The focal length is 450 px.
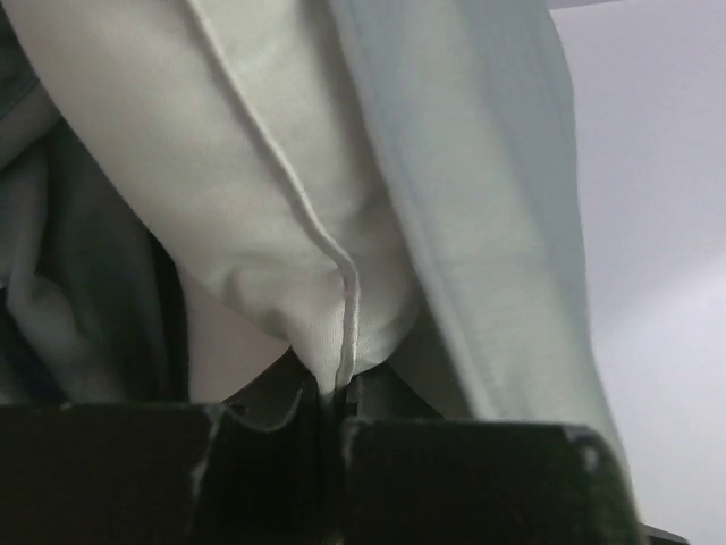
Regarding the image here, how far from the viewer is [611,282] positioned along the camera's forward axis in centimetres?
72.0

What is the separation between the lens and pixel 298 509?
0.07 m

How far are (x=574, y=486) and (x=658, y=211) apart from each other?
32.21 inches

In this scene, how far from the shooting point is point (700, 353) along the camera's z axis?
687mm

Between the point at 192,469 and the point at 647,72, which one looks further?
the point at 647,72

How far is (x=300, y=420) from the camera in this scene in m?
0.07

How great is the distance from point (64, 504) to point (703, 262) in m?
0.86

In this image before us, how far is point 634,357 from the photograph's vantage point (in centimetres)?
71.2

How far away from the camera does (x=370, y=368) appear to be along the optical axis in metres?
0.10

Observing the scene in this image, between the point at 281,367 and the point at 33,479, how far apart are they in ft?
0.23

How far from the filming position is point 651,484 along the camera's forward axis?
70.8cm

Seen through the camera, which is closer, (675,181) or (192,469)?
(192,469)

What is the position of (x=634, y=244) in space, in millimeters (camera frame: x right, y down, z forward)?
(440, -49, 709)

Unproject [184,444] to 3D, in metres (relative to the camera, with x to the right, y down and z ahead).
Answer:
(-0.013, 0.012, 0.032)

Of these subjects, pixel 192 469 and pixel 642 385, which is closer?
pixel 192 469

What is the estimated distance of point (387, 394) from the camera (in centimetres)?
8.4

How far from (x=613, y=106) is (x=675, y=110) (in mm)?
89
